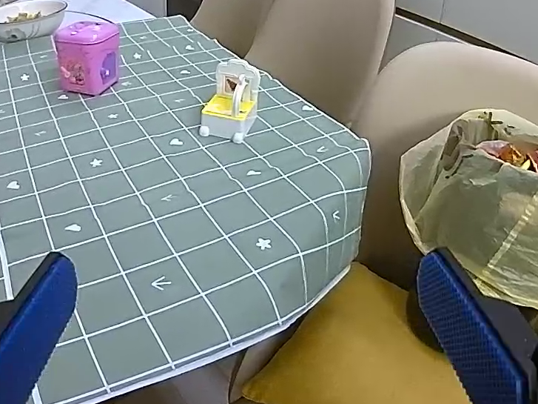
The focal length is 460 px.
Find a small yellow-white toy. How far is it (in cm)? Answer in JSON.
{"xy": [229, 101], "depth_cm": 57.6}
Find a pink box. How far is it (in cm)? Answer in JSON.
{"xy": [87, 57], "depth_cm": 59.0}
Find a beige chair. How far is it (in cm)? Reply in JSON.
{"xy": [472, 87], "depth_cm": 57.5}
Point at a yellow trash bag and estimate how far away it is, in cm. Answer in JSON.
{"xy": [505, 213], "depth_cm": 39.8}
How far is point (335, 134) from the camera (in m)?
0.574
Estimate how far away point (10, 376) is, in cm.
7.4
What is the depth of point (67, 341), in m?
0.297
